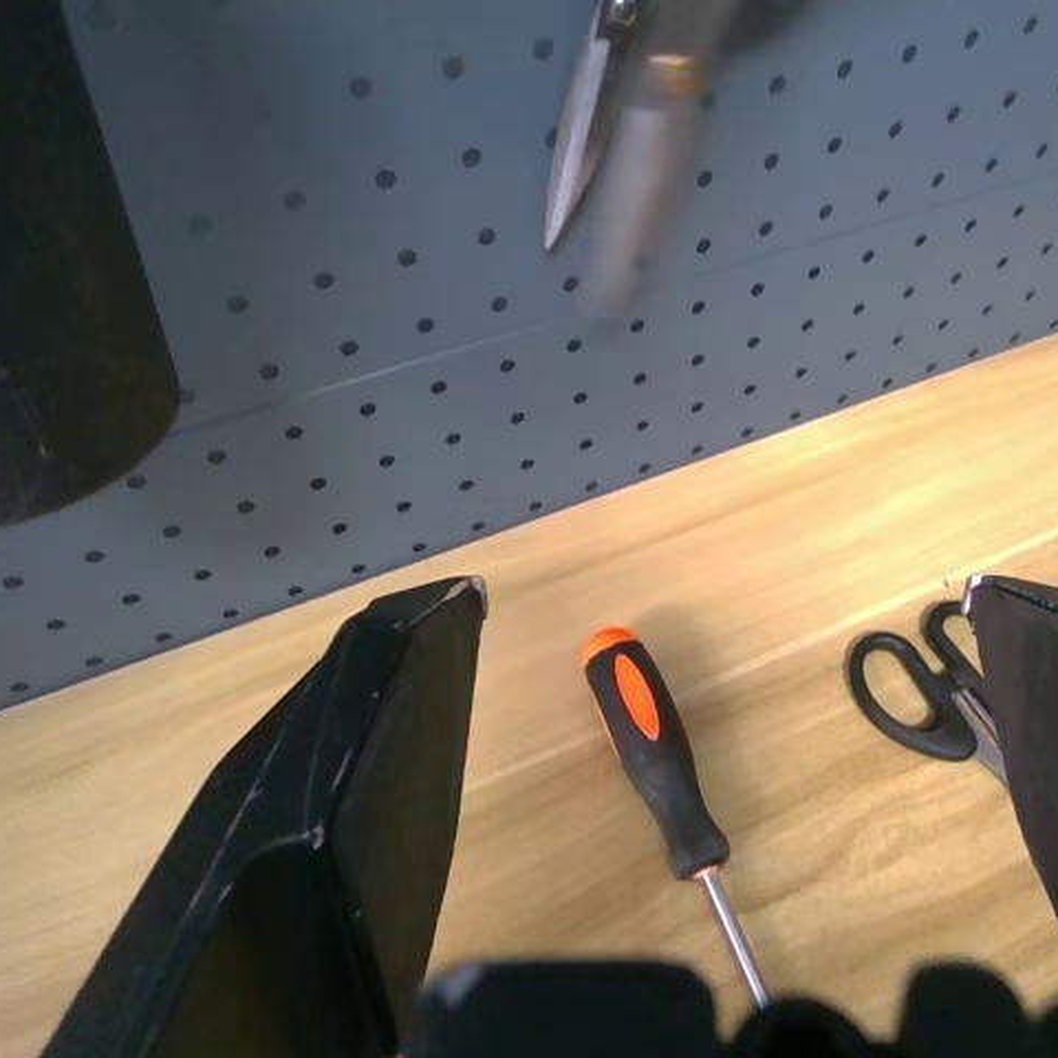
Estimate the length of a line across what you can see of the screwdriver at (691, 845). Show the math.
True size: about 11.8 cm
Endpoints: (606, 632), (747, 986)
Apparent size = sqrt((747 - 606)^2 + (986 - 632)^2) = 381 px
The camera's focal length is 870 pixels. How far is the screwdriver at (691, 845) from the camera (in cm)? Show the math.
Depth = focal length * true size / apparent size = 870 * 11.8 / 381 = 26.9 cm
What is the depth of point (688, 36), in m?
0.24
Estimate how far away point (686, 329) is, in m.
0.32
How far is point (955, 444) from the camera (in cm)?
37.2
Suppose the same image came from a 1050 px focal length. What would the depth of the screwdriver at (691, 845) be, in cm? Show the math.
Depth = focal length * true size / apparent size = 1050 * 11.8 / 381 = 32.5 cm
